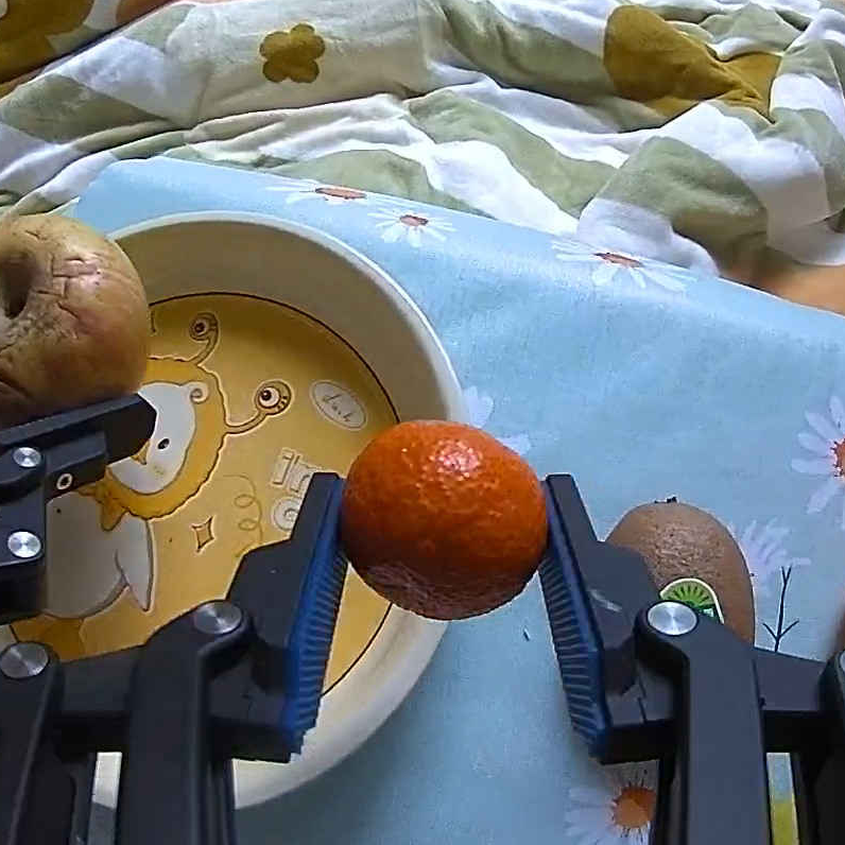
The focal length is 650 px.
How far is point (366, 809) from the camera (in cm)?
15.5
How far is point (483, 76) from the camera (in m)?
0.58
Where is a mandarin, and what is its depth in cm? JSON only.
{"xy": [444, 520], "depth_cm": 9.7}
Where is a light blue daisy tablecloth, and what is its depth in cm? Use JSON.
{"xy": [755, 350], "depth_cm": 22.4}
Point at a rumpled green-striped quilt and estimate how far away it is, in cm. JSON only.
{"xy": [436, 32], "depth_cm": 57.3}
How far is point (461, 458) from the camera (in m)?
0.10
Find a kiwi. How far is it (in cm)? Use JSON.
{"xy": [686, 552], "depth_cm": 15.8}
